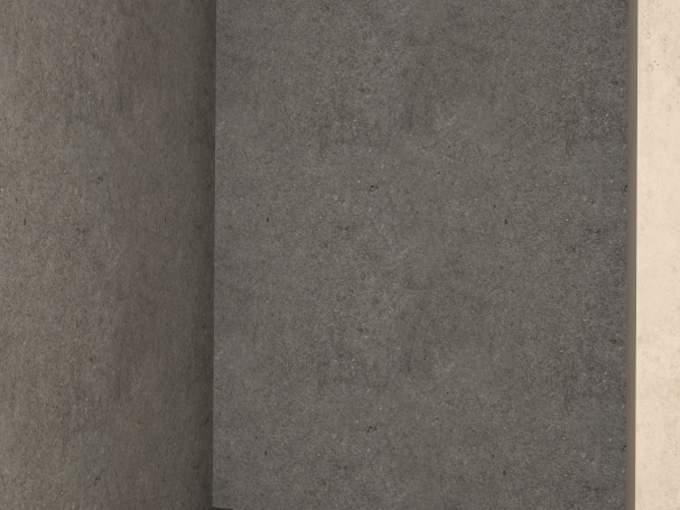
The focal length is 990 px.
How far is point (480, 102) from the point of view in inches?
158

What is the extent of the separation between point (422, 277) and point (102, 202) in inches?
56.0

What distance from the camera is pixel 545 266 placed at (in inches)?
157

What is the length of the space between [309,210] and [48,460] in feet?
5.38

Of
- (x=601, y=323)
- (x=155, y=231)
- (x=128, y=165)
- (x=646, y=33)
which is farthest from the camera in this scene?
(x=601, y=323)

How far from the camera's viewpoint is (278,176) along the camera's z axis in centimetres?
423

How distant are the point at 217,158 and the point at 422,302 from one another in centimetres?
108

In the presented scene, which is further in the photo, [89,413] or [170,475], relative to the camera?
[170,475]

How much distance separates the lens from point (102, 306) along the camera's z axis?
331 centimetres

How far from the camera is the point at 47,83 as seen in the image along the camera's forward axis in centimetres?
292

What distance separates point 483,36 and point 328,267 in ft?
3.73

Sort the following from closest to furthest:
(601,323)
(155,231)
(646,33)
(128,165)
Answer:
(646,33) < (128,165) < (155,231) < (601,323)

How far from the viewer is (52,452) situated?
3.01 m

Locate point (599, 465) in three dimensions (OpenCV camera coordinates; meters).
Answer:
(1.00, 0.81, 3.97)

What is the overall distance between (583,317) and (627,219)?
0.42m

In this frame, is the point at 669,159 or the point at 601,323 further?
the point at 601,323

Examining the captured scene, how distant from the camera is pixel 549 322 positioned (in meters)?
3.99

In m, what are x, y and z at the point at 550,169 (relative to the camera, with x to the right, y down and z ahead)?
(0.83, -0.34, 3.96)

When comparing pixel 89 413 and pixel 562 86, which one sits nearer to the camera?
pixel 89 413

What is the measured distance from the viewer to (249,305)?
14.1ft

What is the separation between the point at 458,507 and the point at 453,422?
34cm

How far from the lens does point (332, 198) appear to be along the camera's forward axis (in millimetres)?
4181

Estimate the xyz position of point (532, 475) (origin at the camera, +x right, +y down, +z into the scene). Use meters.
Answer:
(0.76, 0.87, 4.03)
